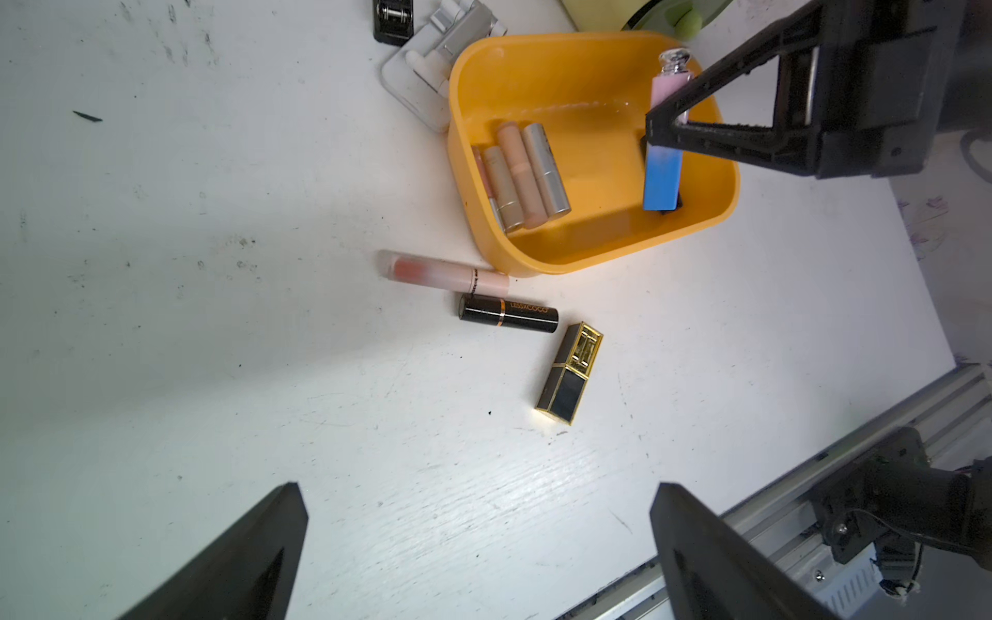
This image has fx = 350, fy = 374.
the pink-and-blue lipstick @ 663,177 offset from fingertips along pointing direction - 15.9cm
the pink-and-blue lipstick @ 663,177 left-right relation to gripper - right
